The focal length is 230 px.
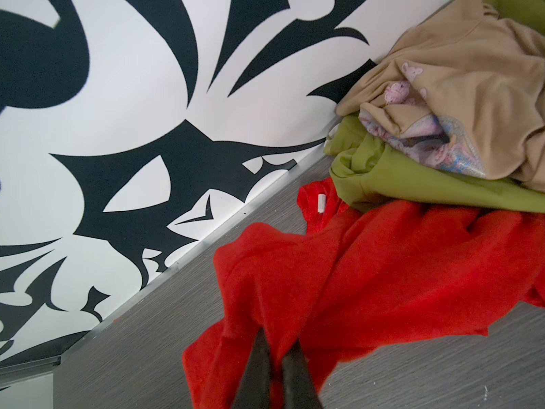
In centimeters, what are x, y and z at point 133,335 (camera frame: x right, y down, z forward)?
(-27.9, 24.8, 46.4)

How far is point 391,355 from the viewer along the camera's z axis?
0.855 feet

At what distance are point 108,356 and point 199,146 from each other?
48.1 centimetres

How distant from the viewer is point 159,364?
41.8 centimetres

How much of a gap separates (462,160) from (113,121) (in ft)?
1.070

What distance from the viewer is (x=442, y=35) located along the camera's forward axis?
24.6cm

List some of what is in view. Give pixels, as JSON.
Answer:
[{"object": "red cloth", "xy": [388, 265]}]

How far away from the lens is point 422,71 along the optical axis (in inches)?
8.32

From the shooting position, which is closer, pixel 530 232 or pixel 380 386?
pixel 530 232

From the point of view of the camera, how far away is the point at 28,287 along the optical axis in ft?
1.208

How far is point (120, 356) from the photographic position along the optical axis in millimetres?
469

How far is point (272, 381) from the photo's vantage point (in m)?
0.070

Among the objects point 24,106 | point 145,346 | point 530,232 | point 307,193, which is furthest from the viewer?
point 145,346

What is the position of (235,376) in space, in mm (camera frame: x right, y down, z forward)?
(-15, 65, 92)

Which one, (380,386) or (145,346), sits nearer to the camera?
(380,386)

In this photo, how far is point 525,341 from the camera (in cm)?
21.5

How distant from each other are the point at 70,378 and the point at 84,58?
66.3 centimetres

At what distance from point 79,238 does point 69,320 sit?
0.925 feet
